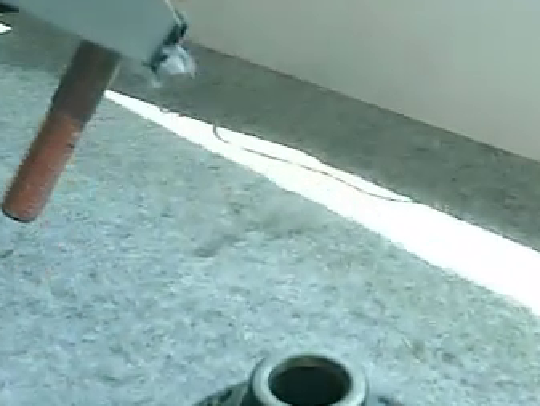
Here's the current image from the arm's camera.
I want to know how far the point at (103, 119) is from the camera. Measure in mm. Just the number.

503

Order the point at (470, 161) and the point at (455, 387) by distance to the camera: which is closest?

point at (455, 387)

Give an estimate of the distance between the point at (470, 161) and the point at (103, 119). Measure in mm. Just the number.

245

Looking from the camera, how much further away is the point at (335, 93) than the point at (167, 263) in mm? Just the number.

205

